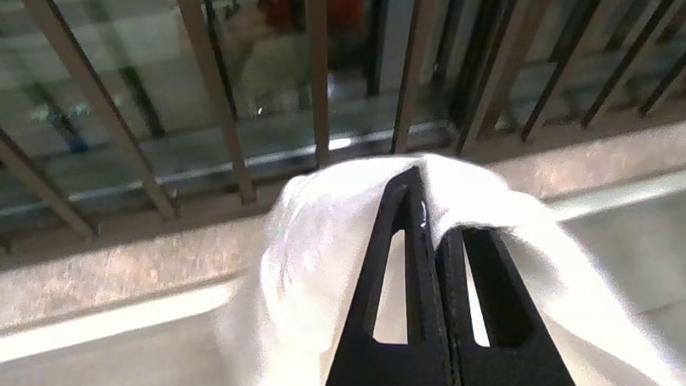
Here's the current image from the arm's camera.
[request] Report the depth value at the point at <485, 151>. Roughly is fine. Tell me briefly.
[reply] Around 95 cm.
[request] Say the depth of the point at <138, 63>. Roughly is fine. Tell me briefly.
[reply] Somewhere near 63 cm.
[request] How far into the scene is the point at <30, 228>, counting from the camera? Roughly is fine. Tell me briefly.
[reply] I'd say 85 cm.
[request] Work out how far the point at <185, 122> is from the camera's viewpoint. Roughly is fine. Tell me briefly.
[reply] Depth: 73 cm.
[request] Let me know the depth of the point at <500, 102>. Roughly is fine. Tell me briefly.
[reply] About 85 cm from the camera.
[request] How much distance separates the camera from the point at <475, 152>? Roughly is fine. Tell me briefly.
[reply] Roughly 95 cm.
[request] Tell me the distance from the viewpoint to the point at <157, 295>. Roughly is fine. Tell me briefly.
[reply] That's 91 cm.
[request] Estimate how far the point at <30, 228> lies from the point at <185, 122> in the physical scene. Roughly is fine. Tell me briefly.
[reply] Straight line: 33 cm.
